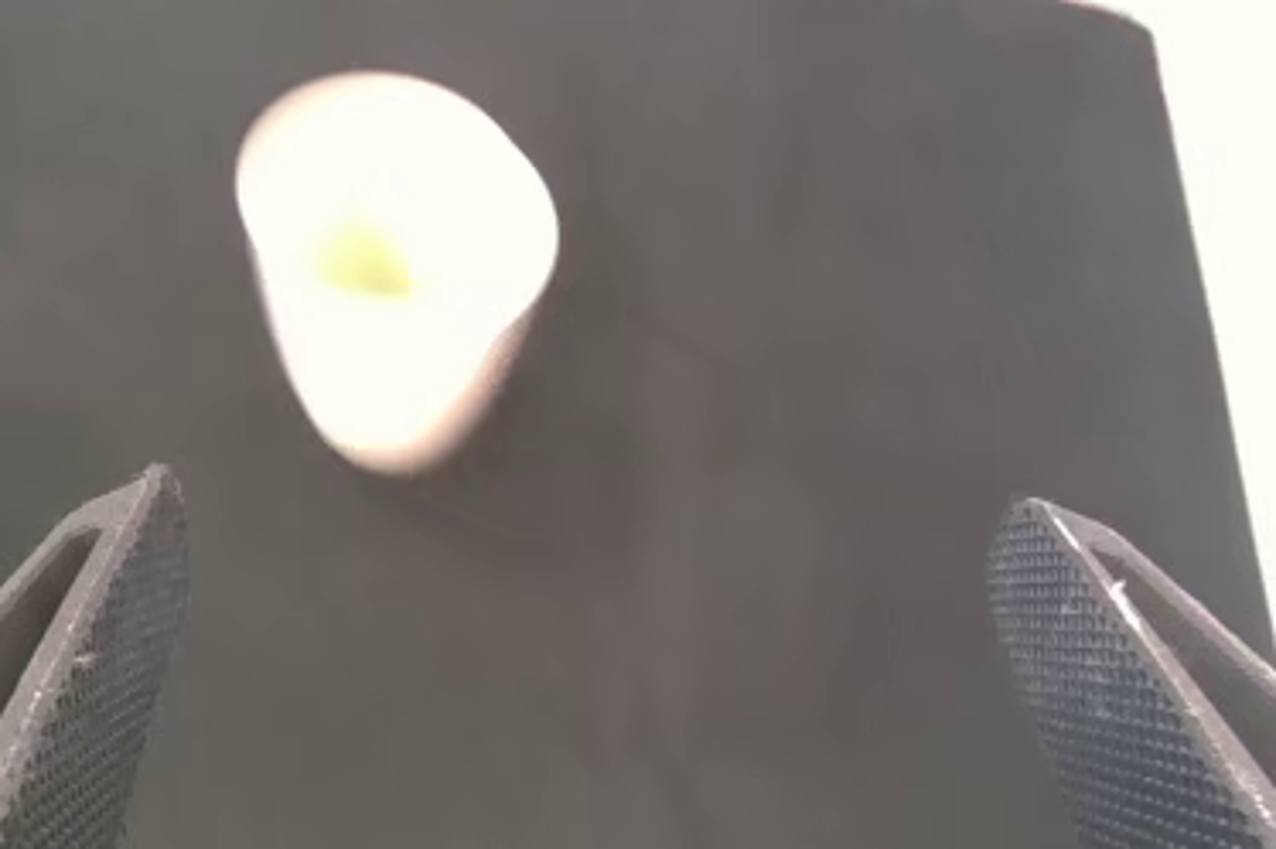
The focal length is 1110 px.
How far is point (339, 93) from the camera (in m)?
0.308
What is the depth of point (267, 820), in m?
0.334
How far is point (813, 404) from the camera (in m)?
0.423
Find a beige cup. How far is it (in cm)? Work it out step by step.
Location: (394, 192)
Endpoints: (363, 72), (456, 446)
Size in the image = √((456 − 363)² + (446 − 72)²) = 385 px
Physical size ≈ 11.8 cm
Depth = focal length × physical size / size in the image = 1110 × 11.8 / 385 = 34.0 cm
